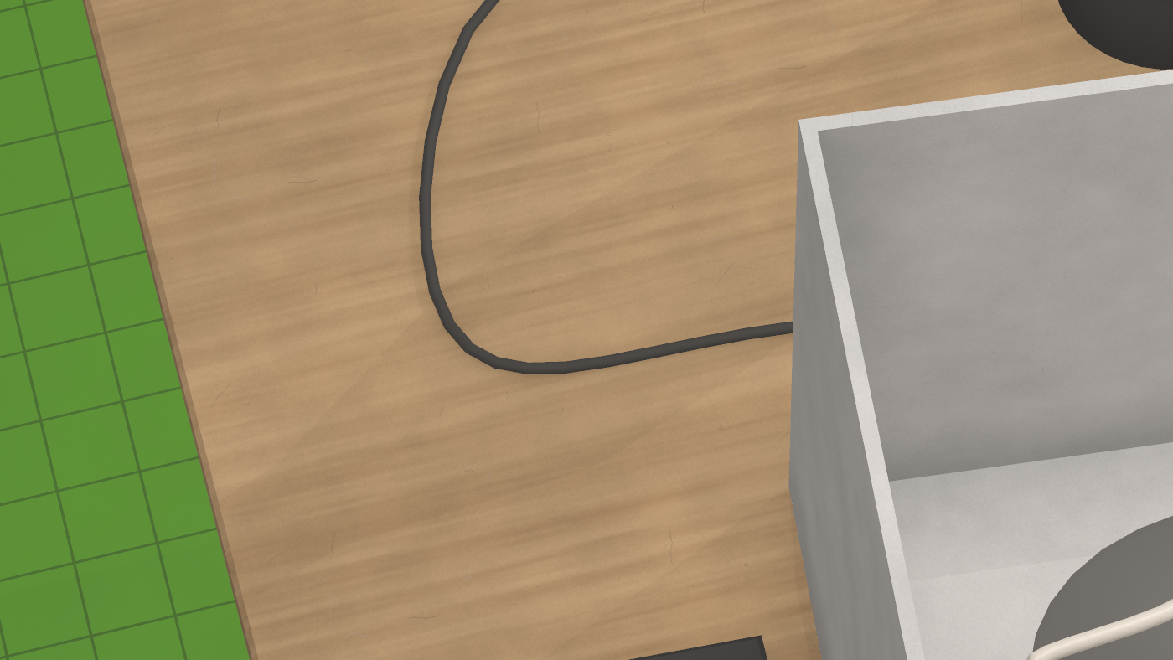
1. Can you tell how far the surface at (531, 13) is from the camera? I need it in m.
1.66 m.
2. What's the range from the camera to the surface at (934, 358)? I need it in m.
1.49 m.
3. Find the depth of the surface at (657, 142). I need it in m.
1.63 m.
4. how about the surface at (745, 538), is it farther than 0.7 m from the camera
Yep.
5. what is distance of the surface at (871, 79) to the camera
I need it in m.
1.64 m.
